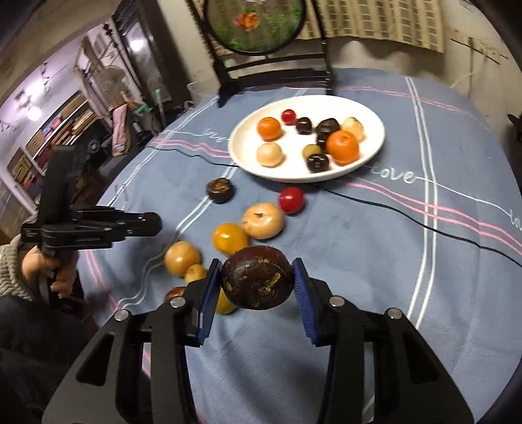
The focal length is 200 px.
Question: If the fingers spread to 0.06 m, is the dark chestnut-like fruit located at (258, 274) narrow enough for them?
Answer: yes

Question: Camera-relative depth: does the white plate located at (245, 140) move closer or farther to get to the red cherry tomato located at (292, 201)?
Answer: closer

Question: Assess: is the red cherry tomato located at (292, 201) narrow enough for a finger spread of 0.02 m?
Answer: no

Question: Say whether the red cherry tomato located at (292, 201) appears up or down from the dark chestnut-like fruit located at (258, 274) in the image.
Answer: up

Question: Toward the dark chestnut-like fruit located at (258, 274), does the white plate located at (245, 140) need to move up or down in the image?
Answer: down

